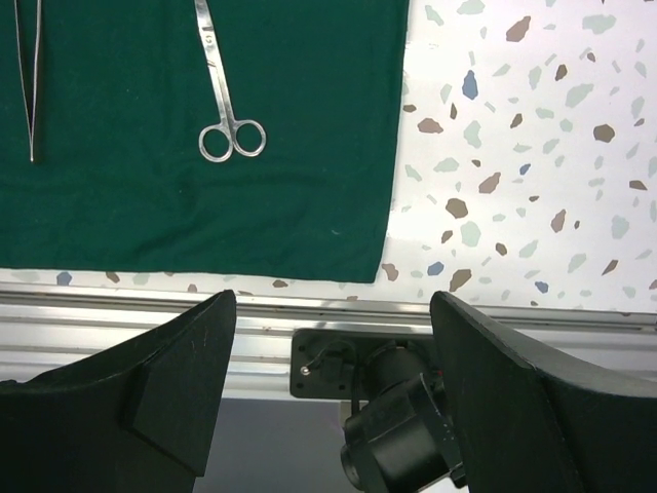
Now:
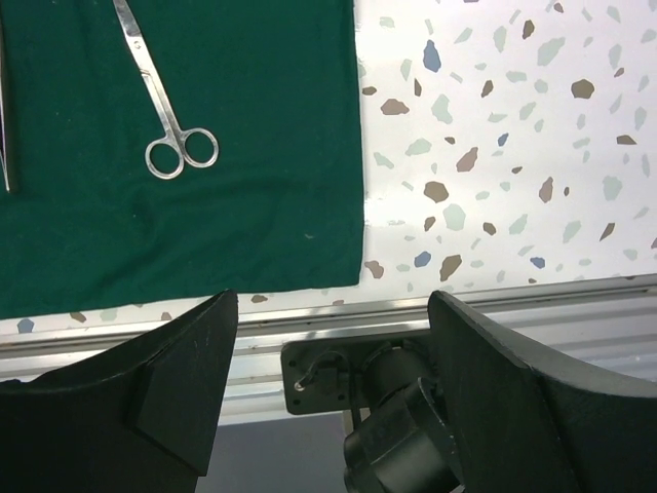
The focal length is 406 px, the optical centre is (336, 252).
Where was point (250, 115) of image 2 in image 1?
[299, 115]
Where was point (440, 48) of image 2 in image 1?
[479, 79]
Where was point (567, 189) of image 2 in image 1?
[577, 223]
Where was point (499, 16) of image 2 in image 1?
[536, 57]
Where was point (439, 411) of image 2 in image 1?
[436, 404]
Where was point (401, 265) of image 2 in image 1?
[415, 271]
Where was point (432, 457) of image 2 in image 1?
[426, 442]
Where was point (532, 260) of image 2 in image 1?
[536, 284]
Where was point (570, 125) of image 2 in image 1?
[588, 165]
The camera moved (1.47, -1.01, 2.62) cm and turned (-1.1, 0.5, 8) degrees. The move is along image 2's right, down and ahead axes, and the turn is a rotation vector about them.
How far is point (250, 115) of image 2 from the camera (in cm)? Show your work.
In image 1: (299, 115)
Lens distortion: small
With the camera's turn undone = (299, 115) rotated by (1.1, -0.5, -8) degrees = (276, 113)
Parallax in x = 276 - 250 = 26 px
Pixels from centre = 276 - 336 = -60 px
Depth = (focal length * move right - pixels from centre * move ahead) / parallax = (406 * 1.47 - (-60) * 2.62) / 26 = (596.82 - (-157.2)) / 26 = 754.02 / 26 = 29.0 cm
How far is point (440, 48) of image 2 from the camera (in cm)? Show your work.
In image 1: (479, 79)
Lens distortion: small
With the camera's turn undone = (479, 79) rotated by (1.1, -0.5, -8) degrees = (450, 52)
Parallax in x = 450 - 440 = 10 px
Pixels from centre = 450 - 336 = 114 px
Depth = (focal length * move right - pixels from centre * move ahead) / parallax = (406 * 1.47 - 114 * 2.62) / 10 = (596.82 - 298.68) / 10 = 298.14 / 10 = 29.8 cm
